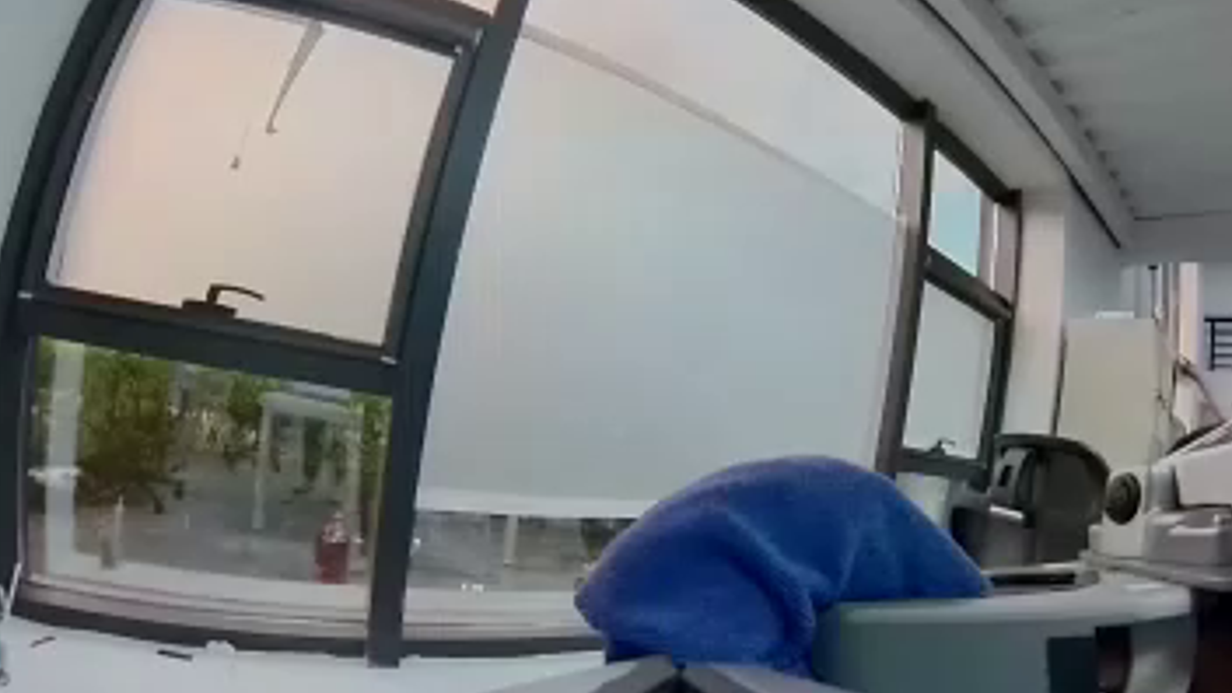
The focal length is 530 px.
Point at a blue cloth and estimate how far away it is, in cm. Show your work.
Pixel: (729, 575)
Opposite edges: (724, 470), (811, 657)
Apparent size = √((811 − 724)² + (657 − 470)²) = 206 px
True size ≈ 5.7 cm
Depth = focal length × true size / apparent size = 530 × 5.7 / 206 = 14.7 cm
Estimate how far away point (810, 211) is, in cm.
180.7
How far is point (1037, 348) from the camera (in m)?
2.537
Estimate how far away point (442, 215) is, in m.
1.096
